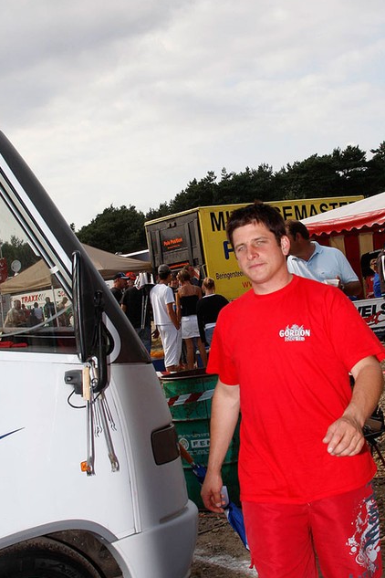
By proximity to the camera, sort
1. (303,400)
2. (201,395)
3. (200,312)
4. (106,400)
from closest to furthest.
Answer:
(303,400)
(106,400)
(201,395)
(200,312)

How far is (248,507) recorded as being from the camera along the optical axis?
3.05 metres

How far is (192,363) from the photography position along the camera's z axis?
1545 centimetres

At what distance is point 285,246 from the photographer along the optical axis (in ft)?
10.5

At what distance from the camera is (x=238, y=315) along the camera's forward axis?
3.15 metres

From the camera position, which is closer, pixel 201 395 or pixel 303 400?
pixel 303 400

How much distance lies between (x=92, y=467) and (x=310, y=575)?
984mm

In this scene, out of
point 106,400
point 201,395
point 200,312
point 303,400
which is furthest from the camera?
point 200,312

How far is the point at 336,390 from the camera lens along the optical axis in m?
3.01

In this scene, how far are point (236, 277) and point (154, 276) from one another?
7478 millimetres

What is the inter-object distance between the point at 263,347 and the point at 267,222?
1.60ft

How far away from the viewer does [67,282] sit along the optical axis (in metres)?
3.51

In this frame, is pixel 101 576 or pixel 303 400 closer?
pixel 303 400

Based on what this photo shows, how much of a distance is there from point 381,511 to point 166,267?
8970 millimetres

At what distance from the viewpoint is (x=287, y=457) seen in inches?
117

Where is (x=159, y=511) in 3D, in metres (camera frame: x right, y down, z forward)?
(-0.15, 0.97, 3.60)

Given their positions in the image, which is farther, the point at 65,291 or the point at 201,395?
the point at 201,395

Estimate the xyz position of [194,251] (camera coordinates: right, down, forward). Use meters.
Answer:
(0.07, -1.10, 24.33)

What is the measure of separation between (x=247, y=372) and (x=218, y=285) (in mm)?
20737

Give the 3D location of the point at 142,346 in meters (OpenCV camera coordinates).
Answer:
(-0.23, 0.26, 3.81)

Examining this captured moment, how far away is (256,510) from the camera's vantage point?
9.88 feet

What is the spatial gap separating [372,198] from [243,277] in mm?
5184

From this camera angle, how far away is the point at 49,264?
351cm
